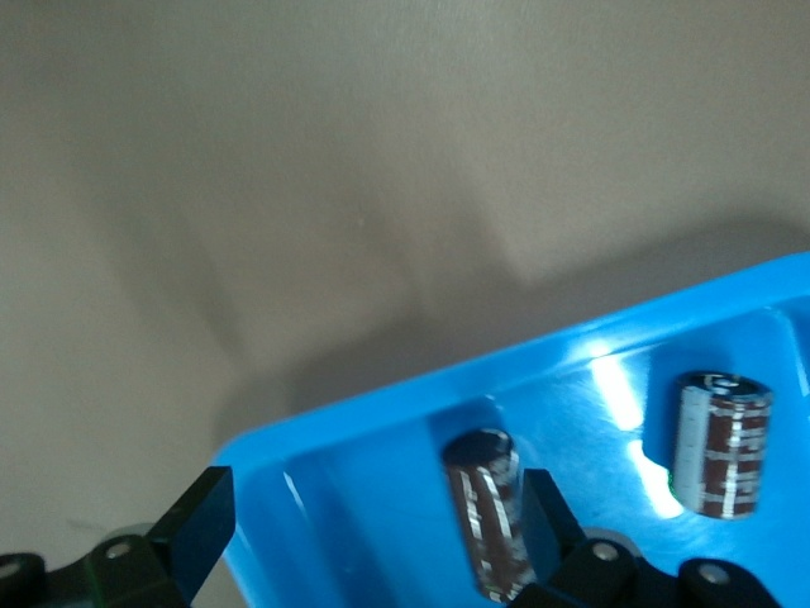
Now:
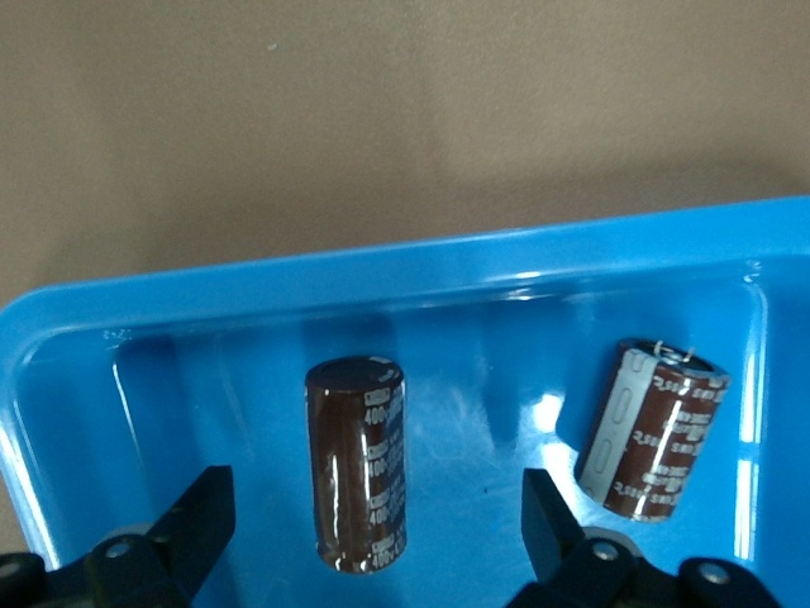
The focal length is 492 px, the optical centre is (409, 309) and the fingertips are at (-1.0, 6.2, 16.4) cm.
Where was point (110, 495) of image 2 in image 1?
[302, 571]
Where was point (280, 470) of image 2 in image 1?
[429, 529]
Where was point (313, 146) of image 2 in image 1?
[407, 285]
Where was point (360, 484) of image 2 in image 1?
[501, 532]
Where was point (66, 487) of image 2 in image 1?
[273, 570]
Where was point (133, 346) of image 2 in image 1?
[300, 459]
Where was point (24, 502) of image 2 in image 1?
[246, 586]
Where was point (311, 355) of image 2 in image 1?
[436, 437]
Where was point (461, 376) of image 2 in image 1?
[556, 429]
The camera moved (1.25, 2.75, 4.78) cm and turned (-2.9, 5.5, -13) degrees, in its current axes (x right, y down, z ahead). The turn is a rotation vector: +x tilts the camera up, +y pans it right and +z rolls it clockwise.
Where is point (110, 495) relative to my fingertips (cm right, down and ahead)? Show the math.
Same point in image 1: (302, 571)
Lens distortion: small
With the camera's turn undone = (302, 571) rotated by (2.9, -5.5, 13) degrees = (200, 512)
Parallax in x = 200 - 110 = 90 px
Pixels from centre = 200 - 409 = -209 px
Depth = (focal length * move right - pixels from centre * move ahead) / parallax = (492 * 1.25 - (-209) * 4.78) / 90 = (615 - (-999.02)) / 90 = 1614.02 / 90 = 17.9 cm
Right of the camera ≈ -11.0 cm
Down from the camera ≈ 6.9 cm
From the fingertips = (right, down, depth) - fingertips = (-11.0, 6.9, 17.9) - (-1.0, 6.2, 16.4) = (-10.0, 0.7, 1.5) cm
Between the fingers? no
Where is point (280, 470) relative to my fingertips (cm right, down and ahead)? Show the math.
Same point in image 1: (429, 529)
Lens distortion: small
With the camera's turn undone = (429, 529) rotated by (2.9, -5.5, 13) degrees = (336, 495)
Parallax in x = 336 - 280 = 56 px
Pixels from centre = 336 - 409 = -73 px
Depth = (focal length * move right - pixels from centre * move ahead) / parallax = (492 * 1.25 - (-73) * 4.78) / 56 = (615 - (-348.94)) / 56 = 963.94 / 56 = 17.2 cm
Right of the camera = (x - centre x) * depth / focal length = (280 - 409) * 17.2 / 492 = -4.5 cm
Down from the camera = (y - centre y) * depth / focal length = (470 - 309) * 17.2 / 492 = 5.6 cm
From the fingertips = (right, down, depth) - fingertips = (-4.5, 5.6, 17.2) - (-1.0, 6.2, 16.4) = (-3.5, -0.6, 0.8) cm
Between the fingers? maybe
